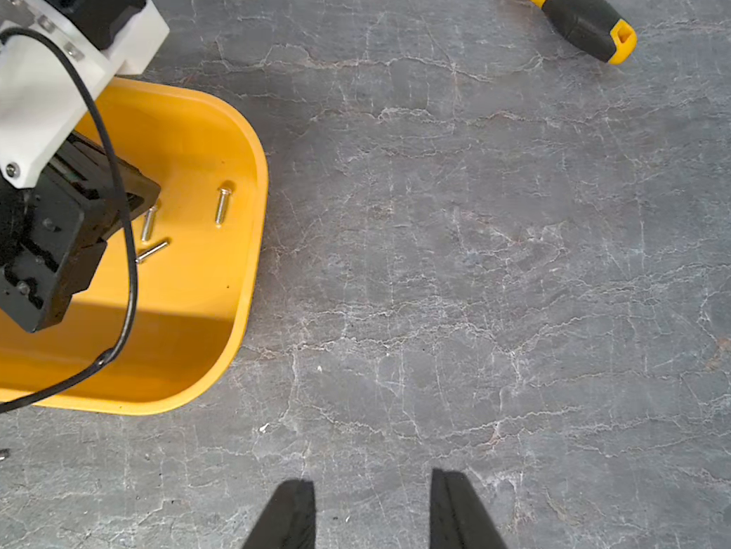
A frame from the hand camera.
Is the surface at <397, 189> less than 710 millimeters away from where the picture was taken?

yep

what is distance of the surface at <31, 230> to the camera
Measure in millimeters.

The depth is 208 millimeters.

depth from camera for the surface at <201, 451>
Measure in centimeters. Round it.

About 30 centimeters from the camera.

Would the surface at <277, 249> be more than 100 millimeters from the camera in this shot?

yep

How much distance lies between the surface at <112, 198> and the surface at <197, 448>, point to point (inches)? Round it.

Looks like 6 inches.

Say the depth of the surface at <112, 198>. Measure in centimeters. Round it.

The camera is 21 centimeters from the surface at <112, 198>.

